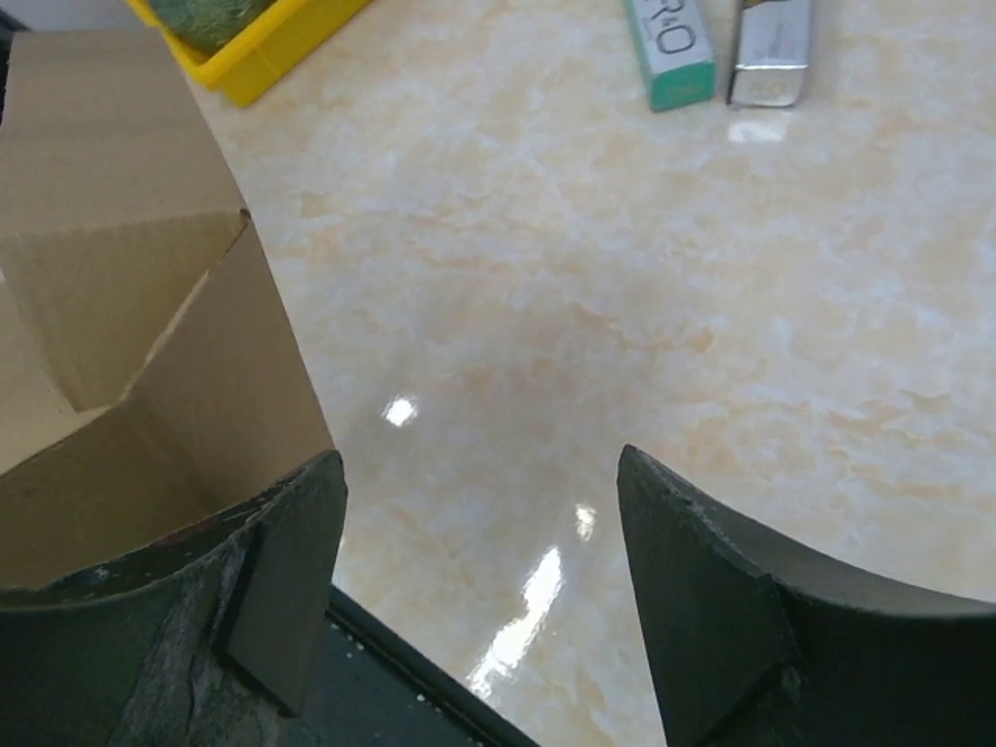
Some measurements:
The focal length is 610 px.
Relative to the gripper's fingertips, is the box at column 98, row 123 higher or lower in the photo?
higher

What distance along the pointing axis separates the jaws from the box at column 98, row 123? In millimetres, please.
77

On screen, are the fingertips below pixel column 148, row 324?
yes

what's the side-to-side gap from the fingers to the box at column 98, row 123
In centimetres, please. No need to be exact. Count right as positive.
-10

